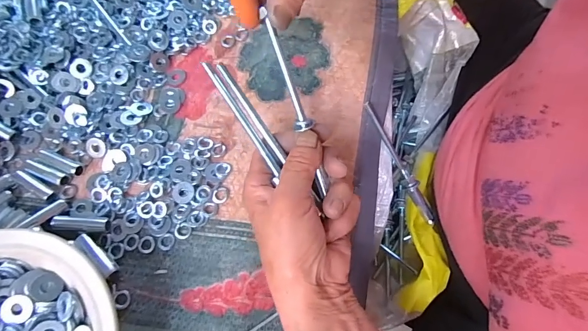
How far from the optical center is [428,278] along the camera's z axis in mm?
327

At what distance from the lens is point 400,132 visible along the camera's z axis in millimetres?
436

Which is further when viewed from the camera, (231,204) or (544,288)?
(231,204)

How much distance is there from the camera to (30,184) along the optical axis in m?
0.29

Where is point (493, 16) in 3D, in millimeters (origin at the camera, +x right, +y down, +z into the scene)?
(236, -176, 413)

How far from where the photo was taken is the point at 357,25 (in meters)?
0.34

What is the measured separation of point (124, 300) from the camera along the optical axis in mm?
264

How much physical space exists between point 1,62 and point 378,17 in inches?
14.07

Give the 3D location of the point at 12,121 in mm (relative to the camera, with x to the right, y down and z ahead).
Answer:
(-254, -39, 315)

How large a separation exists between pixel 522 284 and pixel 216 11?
1.147 feet

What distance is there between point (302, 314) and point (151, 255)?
0.14m

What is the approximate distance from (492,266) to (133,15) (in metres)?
0.38

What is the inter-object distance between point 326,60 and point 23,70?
283 millimetres

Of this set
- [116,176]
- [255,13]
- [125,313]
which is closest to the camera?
[255,13]

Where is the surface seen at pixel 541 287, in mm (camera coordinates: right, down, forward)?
(141, 70, 199)

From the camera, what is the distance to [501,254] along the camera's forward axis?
23.7cm

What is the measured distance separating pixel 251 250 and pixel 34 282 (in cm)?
14.8

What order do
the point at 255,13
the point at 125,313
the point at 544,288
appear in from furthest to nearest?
the point at 125,313 → the point at 255,13 → the point at 544,288

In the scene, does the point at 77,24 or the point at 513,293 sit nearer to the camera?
the point at 513,293

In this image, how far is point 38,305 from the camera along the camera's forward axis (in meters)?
0.23

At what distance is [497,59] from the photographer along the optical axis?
1.396 feet

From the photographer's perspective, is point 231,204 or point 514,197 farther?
point 231,204

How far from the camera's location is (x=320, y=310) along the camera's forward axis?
0.709 feet
